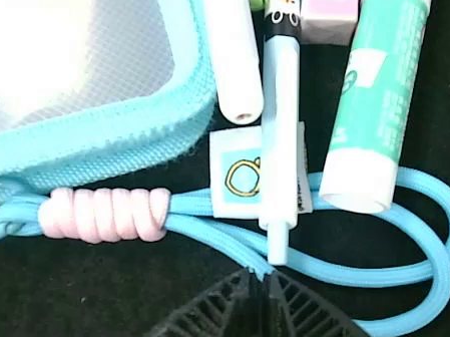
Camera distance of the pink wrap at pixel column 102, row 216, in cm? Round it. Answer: Roughly 13 centimetres from the viewpoint.
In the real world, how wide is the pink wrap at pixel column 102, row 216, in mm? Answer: I'd estimate 15 millimetres.
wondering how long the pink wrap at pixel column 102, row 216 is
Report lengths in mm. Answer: I'd say 35 millimetres.
